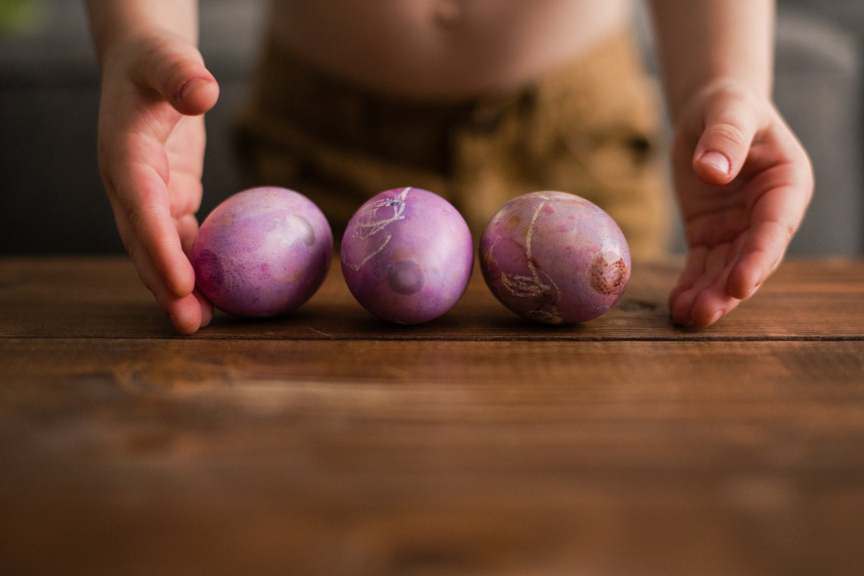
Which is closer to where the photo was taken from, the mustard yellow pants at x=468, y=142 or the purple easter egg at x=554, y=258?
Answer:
Looking at the mustard yellow pants at x=468, y=142 and the purple easter egg at x=554, y=258, what sits nearer the lens is the purple easter egg.
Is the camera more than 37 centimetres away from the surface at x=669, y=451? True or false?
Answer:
false
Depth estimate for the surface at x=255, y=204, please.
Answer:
The surface at x=255, y=204 is at a depth of 34.9 centimetres.
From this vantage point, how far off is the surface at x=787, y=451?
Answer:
In camera coordinates, the surface at x=787, y=451 has a depth of 25.3 centimetres.
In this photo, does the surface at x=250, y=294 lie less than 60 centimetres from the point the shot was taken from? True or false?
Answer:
true
